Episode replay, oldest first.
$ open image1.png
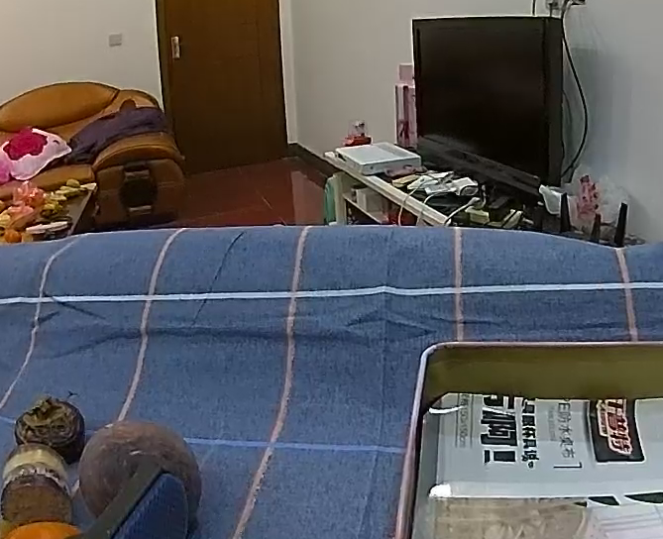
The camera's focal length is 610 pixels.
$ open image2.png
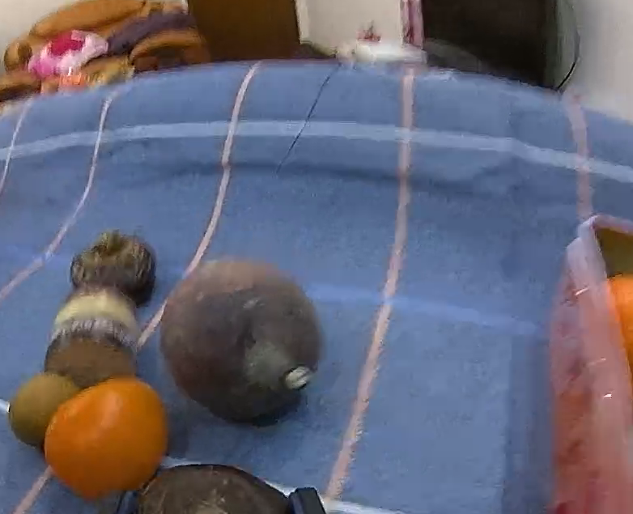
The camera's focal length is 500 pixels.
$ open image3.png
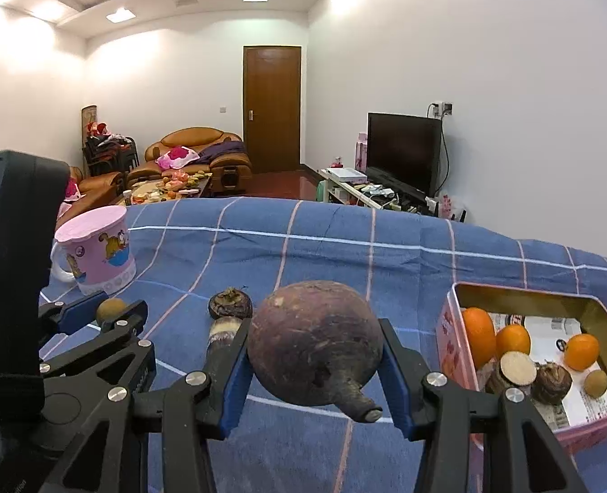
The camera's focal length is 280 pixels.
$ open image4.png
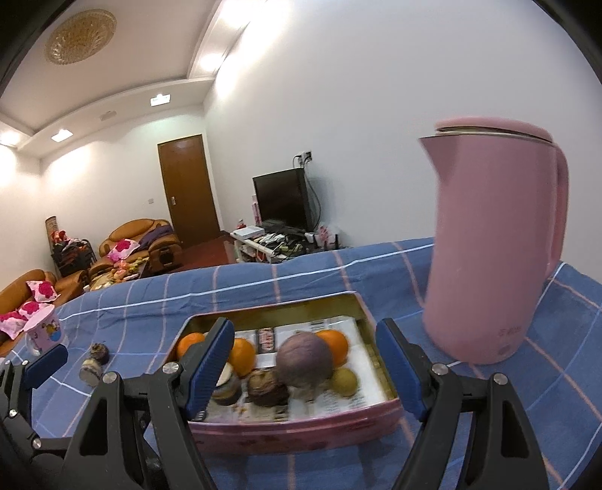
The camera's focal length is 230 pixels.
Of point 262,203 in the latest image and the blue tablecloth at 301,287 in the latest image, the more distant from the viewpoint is point 262,203 in the latest image.
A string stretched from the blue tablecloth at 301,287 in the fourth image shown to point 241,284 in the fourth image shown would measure 0.08 m.
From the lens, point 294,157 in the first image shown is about 4.56 m away.
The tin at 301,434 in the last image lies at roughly 0.12 m from the camera.
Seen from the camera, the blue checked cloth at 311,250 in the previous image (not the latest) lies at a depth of 0.29 m.
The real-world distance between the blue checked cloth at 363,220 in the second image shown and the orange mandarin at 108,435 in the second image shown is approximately 0.15 m.
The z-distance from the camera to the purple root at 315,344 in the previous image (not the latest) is 0.08 m.
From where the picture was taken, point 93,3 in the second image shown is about 3.20 m away.
